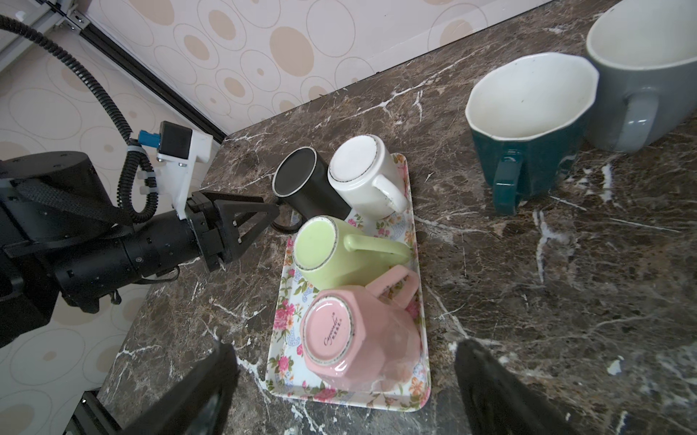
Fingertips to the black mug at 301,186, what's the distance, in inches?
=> Distance is 9 inches.
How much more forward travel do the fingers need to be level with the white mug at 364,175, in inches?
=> Looks like 8 inches.
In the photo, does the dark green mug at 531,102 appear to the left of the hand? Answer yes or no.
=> no
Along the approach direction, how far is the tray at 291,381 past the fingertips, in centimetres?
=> That'd be 12 centimetres.
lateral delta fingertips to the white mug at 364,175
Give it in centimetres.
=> Roughly 2 centimetres to the right.
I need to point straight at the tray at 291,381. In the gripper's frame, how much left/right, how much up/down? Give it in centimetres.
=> You'd move 7 centimetres to the left and 22 centimetres down.
